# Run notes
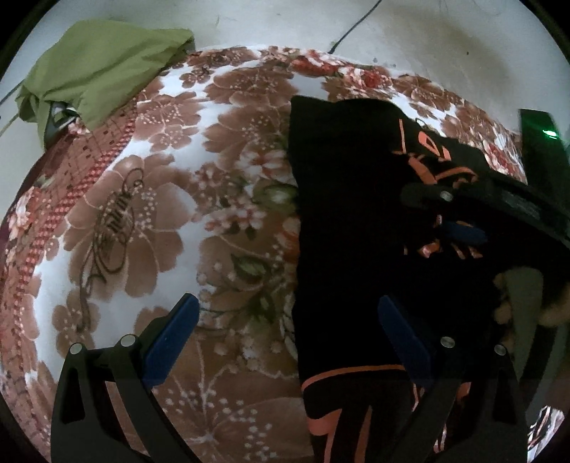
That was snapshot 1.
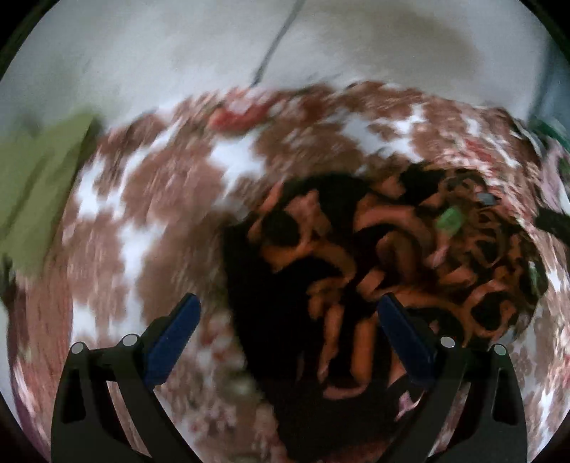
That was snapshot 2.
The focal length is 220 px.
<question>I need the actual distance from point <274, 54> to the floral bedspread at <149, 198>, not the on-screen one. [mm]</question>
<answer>~417 mm</answer>
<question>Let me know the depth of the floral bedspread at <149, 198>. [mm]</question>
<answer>~327 mm</answer>
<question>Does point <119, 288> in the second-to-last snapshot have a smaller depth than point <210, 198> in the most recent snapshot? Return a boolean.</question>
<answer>True</answer>
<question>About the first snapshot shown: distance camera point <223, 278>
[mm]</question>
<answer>~189 mm</answer>
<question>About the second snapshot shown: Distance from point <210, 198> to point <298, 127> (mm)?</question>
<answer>~227 mm</answer>
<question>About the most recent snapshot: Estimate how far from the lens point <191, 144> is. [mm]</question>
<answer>~370 mm</answer>
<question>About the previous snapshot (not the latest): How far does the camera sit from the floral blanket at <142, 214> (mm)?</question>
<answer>~218 mm</answer>
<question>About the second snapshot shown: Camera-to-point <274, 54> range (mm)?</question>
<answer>~388 mm</answer>
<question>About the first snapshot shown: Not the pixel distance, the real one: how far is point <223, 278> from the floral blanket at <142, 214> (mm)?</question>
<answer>~131 mm</answer>
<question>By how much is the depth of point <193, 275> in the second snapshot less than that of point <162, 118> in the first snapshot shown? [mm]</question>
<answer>72 mm</answer>
